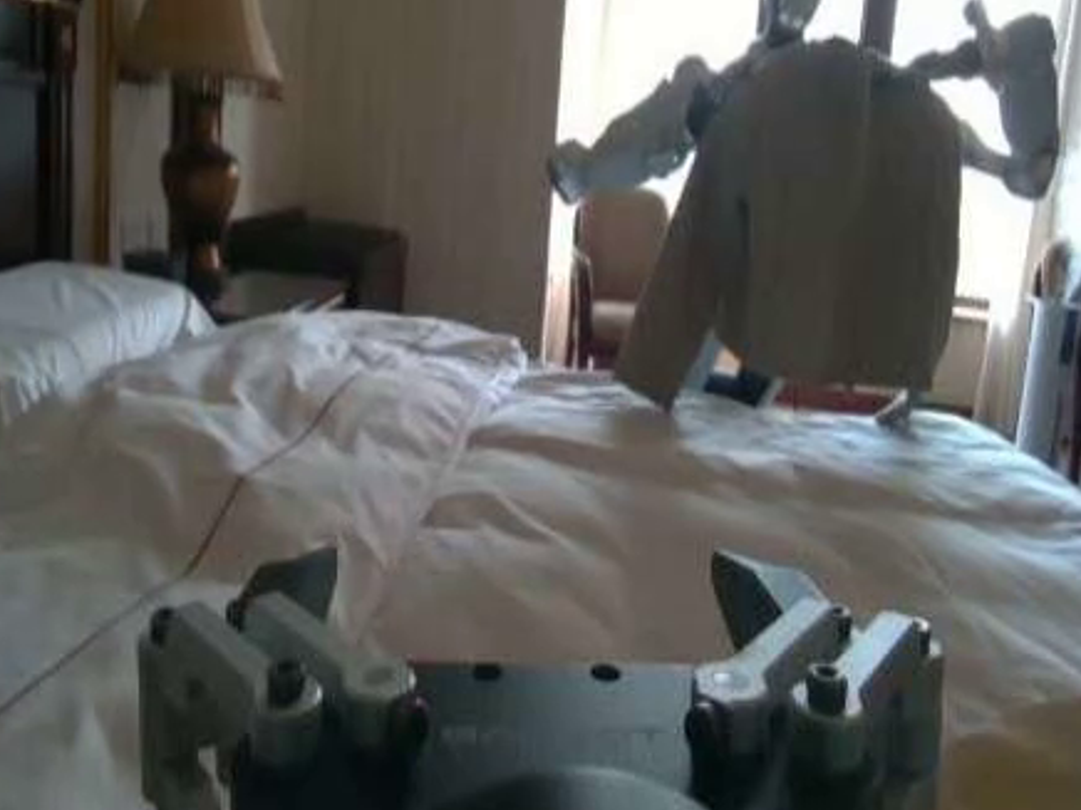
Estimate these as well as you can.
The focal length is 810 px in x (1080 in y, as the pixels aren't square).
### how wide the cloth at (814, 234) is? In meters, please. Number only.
0.5

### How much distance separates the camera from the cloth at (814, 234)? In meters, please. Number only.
1.5

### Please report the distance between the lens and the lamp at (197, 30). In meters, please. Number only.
2.1

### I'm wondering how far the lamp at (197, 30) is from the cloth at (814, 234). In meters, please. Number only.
1.5

